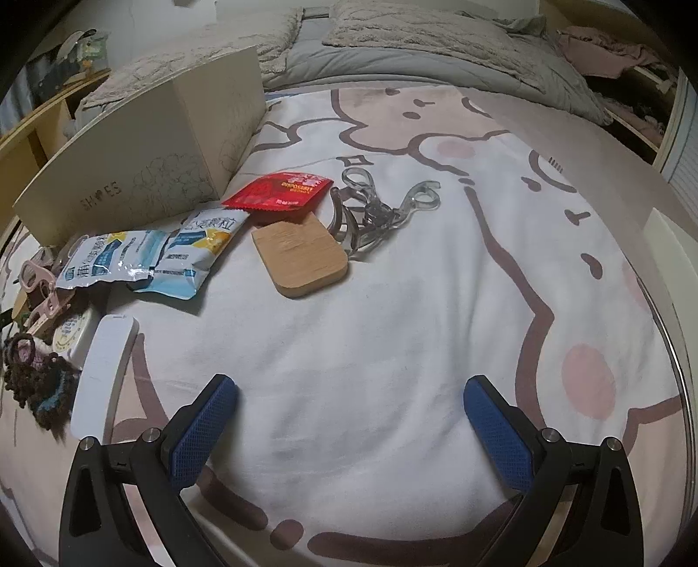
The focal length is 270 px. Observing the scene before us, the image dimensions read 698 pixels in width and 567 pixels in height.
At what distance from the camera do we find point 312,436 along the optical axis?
95mm

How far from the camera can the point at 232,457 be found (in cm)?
8.9

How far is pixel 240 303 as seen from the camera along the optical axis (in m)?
0.132

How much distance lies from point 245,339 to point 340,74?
28.55 inches

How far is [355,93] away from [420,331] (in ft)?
1.252

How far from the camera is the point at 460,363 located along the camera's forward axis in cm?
11.0

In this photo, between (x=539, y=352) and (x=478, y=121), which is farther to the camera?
(x=478, y=121)

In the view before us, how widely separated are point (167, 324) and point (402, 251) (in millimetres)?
139

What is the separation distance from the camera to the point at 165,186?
167 millimetres

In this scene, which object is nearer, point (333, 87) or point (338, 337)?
point (338, 337)

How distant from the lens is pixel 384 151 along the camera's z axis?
0.745ft

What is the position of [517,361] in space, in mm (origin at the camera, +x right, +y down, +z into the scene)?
(78, 29, 107)

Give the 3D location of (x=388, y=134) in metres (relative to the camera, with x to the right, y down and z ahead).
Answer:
(0.041, -0.183, 0.255)

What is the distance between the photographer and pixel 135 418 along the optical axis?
9.3 cm

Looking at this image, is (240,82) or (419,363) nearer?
(419,363)

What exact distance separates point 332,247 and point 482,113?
34.9 cm

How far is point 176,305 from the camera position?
13.0cm
